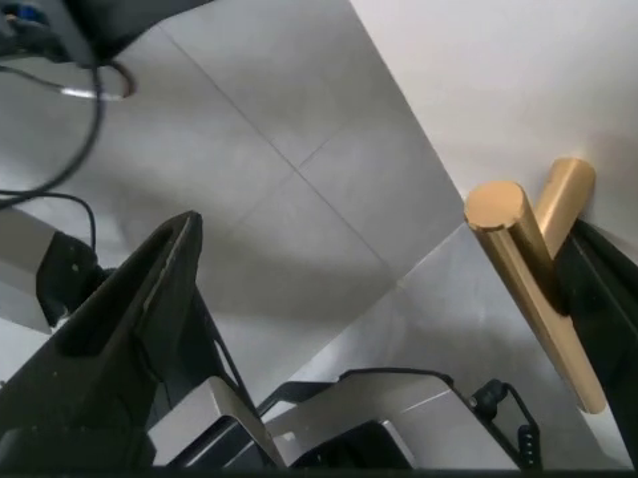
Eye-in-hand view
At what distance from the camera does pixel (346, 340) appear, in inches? I'd say 38.1 in.
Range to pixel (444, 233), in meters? Approximately 0.908 m.
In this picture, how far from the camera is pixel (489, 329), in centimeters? Looks like 79.0 cm.
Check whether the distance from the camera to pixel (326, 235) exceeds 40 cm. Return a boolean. True
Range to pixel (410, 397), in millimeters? Maybe 544 mm.
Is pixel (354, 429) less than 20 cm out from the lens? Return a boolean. False
